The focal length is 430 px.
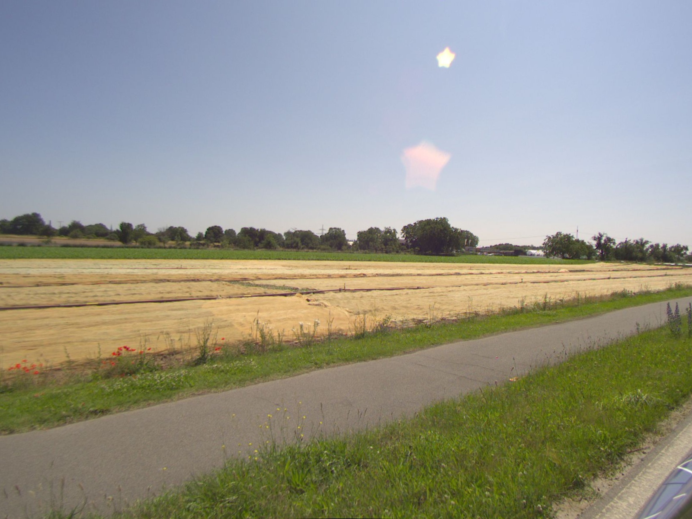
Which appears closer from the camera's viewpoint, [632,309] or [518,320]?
[518,320]

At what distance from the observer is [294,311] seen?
13.7 m

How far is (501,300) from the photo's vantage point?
18733mm

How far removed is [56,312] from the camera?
12.9 metres

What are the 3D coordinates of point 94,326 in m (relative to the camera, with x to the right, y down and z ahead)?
(-6.21, 1.59, 10.62)

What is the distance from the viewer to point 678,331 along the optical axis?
8279mm

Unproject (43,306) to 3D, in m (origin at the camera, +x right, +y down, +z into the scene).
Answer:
(-9.84, 1.49, 14.01)

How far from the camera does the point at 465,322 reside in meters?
11.9

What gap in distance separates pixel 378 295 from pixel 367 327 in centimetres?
875

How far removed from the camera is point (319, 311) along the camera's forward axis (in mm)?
13829

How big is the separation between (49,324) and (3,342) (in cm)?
215

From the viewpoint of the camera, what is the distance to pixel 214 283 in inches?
961

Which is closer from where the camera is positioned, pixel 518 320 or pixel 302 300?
pixel 518 320

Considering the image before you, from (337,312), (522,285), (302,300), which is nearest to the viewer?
(337,312)

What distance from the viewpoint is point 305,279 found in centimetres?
2942

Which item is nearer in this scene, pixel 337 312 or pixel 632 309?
pixel 337 312

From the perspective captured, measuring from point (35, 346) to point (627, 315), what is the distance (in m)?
16.4

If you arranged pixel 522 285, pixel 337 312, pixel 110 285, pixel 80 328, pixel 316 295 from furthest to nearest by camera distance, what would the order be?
pixel 522 285 > pixel 110 285 > pixel 316 295 > pixel 337 312 > pixel 80 328

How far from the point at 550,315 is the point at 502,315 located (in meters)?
1.50

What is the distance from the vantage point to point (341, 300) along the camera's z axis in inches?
675

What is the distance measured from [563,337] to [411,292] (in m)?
12.0

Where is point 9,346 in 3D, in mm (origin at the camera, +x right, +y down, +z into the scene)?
(-6771, 1685, 8666)

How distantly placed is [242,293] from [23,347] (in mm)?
10689
